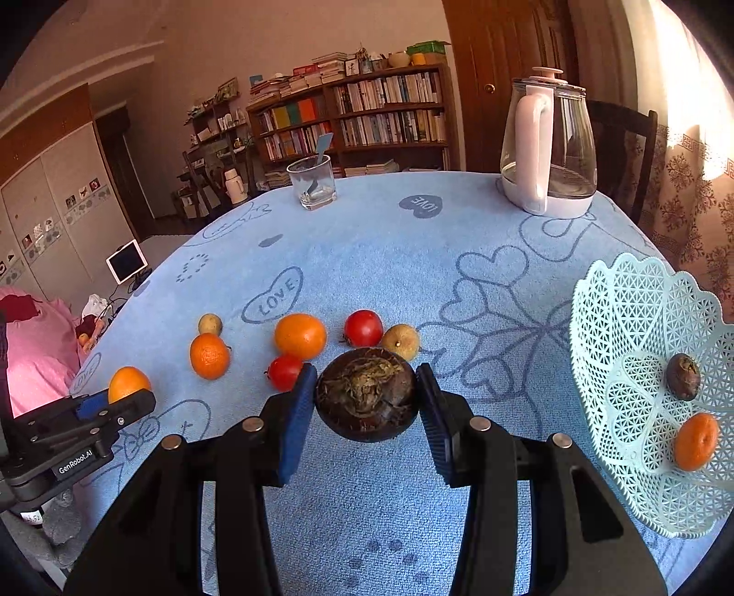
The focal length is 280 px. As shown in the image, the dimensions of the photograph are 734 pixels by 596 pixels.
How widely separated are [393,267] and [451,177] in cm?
27.3

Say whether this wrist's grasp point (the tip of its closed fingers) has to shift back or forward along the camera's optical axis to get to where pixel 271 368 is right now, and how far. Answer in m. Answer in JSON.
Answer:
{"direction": "forward", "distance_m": 0.060}

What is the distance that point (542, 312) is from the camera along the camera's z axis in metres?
0.199

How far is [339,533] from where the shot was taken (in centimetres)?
11.5

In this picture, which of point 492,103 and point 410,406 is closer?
point 410,406

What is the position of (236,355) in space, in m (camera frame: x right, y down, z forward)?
(-0.114, 0.050, 0.231)

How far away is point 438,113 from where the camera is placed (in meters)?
1.438

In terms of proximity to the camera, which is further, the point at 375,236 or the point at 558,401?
the point at 375,236

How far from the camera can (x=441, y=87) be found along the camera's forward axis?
131.0cm

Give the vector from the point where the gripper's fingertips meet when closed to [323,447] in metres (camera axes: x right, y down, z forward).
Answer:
(-0.027, 0.056, 0.030)

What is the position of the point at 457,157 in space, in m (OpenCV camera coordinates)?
(0.629, -0.962, 1.646)

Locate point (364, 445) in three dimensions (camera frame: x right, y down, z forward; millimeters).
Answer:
(0, 88, 156)

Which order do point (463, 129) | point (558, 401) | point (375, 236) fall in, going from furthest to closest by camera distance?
point (463, 129), point (375, 236), point (558, 401)

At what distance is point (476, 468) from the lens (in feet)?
0.194

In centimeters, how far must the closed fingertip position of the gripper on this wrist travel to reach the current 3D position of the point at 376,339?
7.7

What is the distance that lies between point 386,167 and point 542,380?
1948 mm

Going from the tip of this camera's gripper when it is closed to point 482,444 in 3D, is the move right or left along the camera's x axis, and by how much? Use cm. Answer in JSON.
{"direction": "right", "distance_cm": 3.1}

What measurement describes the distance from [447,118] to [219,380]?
1.825 metres

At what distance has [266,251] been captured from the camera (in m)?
0.352

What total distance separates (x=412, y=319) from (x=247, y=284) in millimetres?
195

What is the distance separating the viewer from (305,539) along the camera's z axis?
0.113 m

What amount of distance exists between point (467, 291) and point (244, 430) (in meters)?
0.211

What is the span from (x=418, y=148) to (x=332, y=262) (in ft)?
5.756

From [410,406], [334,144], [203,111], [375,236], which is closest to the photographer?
[410,406]

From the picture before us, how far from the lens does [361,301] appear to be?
0.254 meters

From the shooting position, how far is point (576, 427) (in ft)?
0.414
